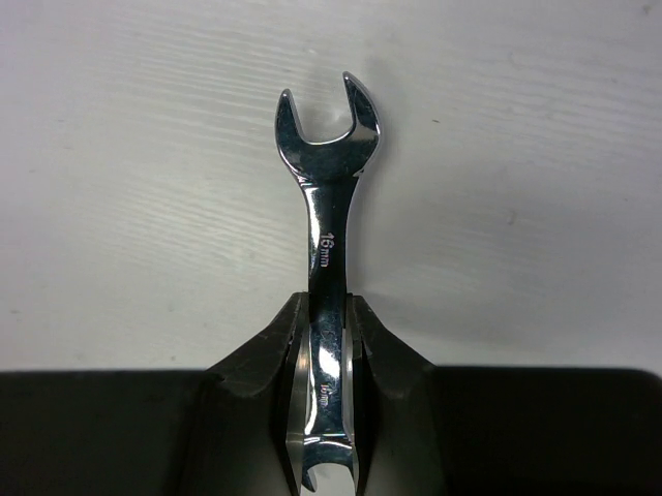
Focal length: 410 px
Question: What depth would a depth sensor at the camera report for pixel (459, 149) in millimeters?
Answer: 132

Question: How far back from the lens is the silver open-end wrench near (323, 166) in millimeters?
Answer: 126

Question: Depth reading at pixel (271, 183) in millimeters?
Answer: 146

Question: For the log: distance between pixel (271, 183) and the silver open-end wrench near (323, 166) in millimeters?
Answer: 28

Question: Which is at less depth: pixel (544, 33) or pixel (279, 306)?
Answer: pixel (544, 33)

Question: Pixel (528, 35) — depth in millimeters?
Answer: 118

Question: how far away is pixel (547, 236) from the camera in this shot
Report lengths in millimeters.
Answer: 137

